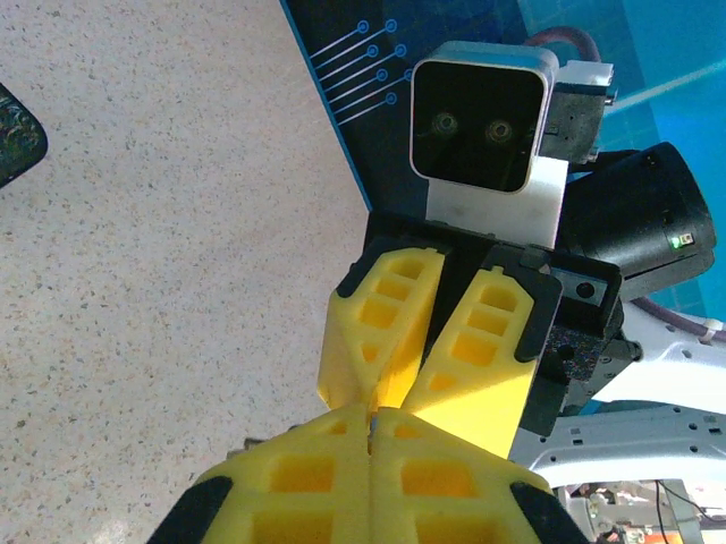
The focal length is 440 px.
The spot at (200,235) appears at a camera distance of 14.3 in.
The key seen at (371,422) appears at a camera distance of 3.2 in.
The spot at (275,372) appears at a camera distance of 15.5 in.
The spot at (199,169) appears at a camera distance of 15.2 in.
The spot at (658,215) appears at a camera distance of 7.7 in.
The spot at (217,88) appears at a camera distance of 17.4 in.
